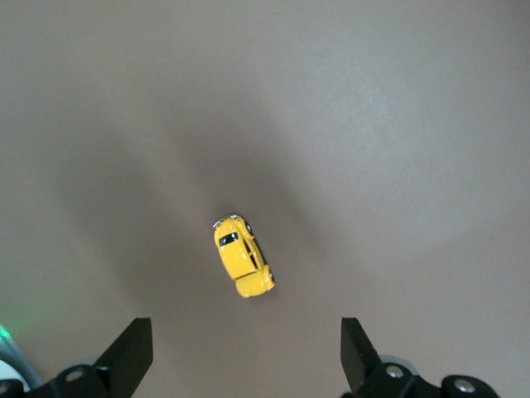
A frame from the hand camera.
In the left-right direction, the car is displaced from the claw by 0.6 inches left.
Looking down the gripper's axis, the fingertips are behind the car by 8.6 inches.
